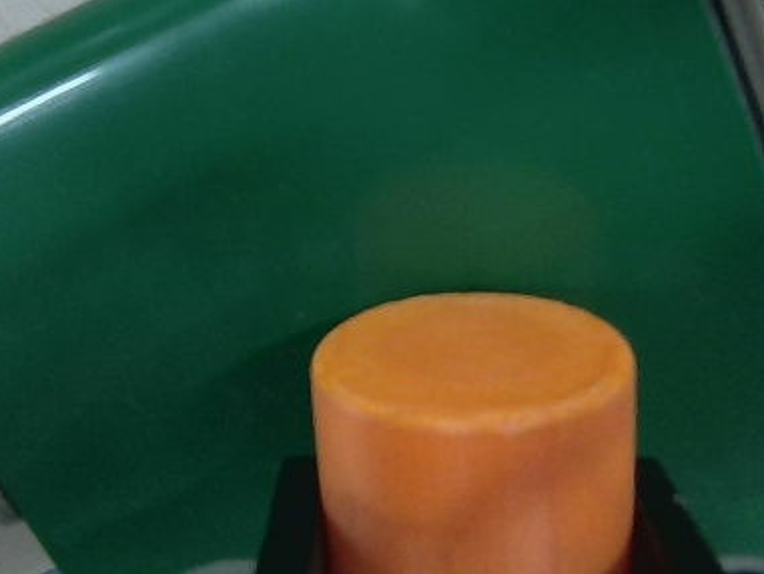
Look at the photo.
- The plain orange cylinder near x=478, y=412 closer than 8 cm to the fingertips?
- yep
